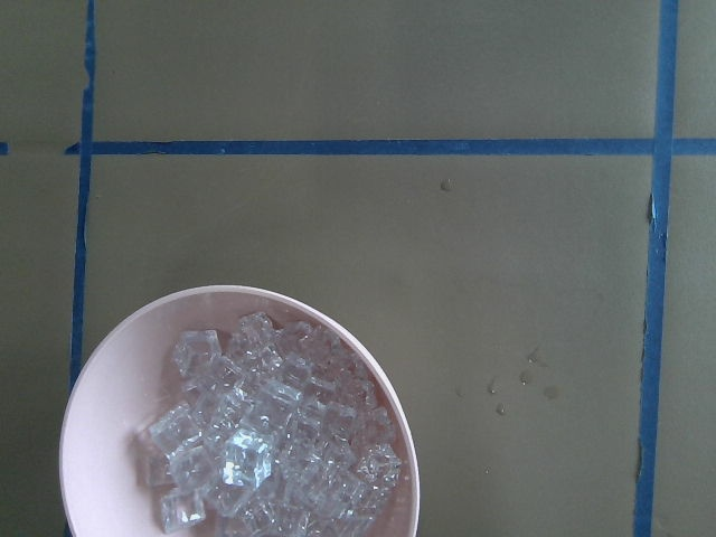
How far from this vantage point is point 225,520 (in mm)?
329

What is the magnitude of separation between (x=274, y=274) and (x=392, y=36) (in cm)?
18.2

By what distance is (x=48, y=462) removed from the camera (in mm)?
405

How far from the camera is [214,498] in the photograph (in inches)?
12.82

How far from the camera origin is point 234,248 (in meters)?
0.37

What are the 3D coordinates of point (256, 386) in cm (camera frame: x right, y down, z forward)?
(-6.4, 7.5, 32.3)

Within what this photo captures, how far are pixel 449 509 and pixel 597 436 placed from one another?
107 millimetres

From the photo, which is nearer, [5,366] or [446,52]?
[446,52]

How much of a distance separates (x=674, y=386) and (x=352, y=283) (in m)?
0.21

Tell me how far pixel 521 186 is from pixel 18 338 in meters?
0.40

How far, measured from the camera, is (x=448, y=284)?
0.34 metres

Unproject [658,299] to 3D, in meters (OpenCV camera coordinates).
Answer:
(0.184, 0.020, 0.318)

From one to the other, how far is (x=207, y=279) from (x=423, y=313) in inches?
6.25

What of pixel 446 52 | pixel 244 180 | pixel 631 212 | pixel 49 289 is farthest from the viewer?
pixel 49 289

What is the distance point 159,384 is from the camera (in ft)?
1.12

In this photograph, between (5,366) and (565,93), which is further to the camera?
(5,366)

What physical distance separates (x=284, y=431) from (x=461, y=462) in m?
0.12

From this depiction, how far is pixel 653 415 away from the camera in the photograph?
0.32m

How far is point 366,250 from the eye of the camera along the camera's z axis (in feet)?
1.16

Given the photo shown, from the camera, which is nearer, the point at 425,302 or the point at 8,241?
the point at 425,302

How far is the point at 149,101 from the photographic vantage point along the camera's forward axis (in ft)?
1.27

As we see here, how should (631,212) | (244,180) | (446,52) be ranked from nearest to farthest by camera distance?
(631,212) < (446,52) < (244,180)

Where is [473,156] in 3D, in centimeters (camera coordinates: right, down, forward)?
(7.5, -7.3, 34.0)
